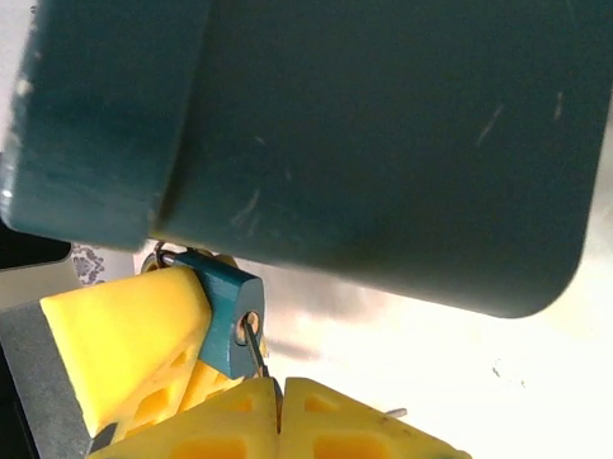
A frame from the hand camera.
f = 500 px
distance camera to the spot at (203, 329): 11.6 cm
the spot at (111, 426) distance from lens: 10.9 cm
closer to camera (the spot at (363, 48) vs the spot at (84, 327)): the spot at (363, 48)
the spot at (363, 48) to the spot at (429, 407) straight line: 15.2 cm
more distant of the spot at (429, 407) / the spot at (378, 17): the spot at (429, 407)
